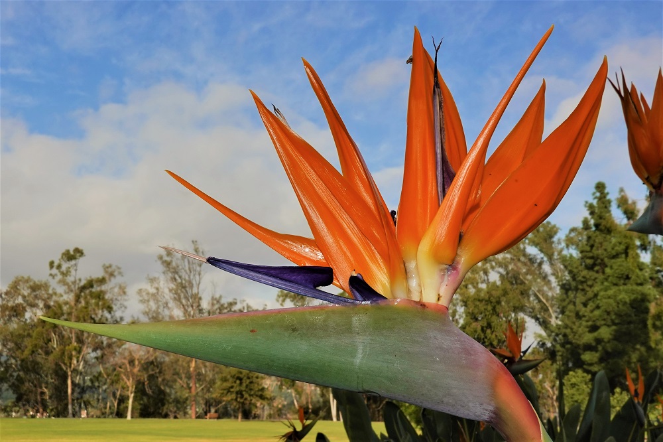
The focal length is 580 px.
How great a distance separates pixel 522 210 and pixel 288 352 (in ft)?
1.00

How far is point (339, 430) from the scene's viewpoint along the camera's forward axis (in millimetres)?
16891

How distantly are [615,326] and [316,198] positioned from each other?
62.0 feet

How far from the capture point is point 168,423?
21578mm

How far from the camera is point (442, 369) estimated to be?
572 mm

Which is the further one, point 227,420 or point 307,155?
point 227,420

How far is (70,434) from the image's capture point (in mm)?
14617

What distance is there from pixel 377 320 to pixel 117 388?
3182 cm

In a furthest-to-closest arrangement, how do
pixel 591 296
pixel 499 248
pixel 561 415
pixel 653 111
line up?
1. pixel 591 296
2. pixel 561 415
3. pixel 653 111
4. pixel 499 248

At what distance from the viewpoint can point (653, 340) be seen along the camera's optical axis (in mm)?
15664

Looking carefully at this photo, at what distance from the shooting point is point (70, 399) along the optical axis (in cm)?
2723

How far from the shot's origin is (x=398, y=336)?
587 millimetres

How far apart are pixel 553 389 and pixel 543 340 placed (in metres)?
2.76

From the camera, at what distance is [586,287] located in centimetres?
1886

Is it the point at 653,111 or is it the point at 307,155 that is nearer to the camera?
the point at 307,155

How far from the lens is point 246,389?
2486 cm

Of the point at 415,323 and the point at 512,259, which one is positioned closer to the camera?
the point at 415,323

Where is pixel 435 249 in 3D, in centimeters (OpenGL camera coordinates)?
(12, -3, -69)

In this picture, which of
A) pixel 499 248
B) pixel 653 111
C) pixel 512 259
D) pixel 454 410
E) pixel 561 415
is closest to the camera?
pixel 454 410

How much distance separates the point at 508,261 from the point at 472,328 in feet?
29.8

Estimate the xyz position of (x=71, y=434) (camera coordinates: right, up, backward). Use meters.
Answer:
(-6.49, -5.33, -14.59)

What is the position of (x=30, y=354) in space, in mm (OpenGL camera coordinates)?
(-13950, -6154, -27000)

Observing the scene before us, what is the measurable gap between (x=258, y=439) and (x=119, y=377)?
17.3 m
